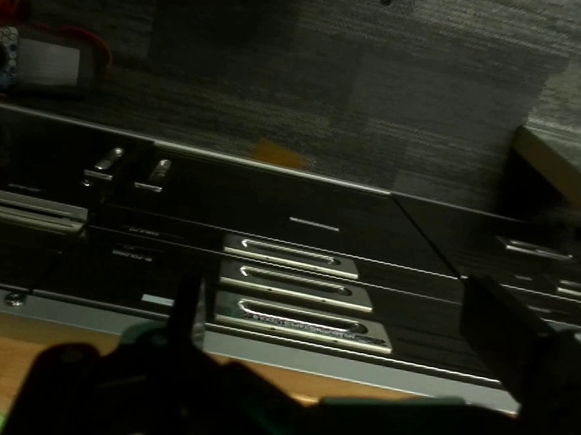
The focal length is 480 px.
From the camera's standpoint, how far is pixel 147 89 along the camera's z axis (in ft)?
3.976

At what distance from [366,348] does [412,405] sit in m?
0.469

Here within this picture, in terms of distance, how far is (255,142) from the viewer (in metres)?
1.279

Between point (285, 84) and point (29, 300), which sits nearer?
point (29, 300)

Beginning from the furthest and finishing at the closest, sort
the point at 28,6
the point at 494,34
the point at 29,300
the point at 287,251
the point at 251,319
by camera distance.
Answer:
the point at 494,34 → the point at 28,6 → the point at 287,251 → the point at 251,319 → the point at 29,300

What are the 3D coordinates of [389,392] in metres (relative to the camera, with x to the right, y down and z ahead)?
(0.096, 0.172, 0.485)

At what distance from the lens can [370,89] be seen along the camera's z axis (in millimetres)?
1249

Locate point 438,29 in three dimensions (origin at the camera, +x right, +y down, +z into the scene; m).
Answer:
(0.351, -0.450, 1.208)

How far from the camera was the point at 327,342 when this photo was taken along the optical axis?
0.542 m

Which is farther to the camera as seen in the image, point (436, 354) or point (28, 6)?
point (28, 6)

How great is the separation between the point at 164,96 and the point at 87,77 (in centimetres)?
19.2

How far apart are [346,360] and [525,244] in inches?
30.23

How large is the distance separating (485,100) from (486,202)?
281mm

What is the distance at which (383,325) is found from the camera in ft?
1.998

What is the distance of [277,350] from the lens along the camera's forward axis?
49.5 cm

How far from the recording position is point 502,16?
47.64 inches

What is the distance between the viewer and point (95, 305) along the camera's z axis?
0.486 m

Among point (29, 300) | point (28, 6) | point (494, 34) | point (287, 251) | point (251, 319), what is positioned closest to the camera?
point (29, 300)

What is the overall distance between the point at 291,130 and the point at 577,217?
75.1cm

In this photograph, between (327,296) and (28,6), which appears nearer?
(327,296)

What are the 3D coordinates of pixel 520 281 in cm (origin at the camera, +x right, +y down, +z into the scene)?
(39.8, 11.2, 88.6)

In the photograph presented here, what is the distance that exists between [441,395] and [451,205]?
0.901 meters

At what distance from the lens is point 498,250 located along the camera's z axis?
1.035m
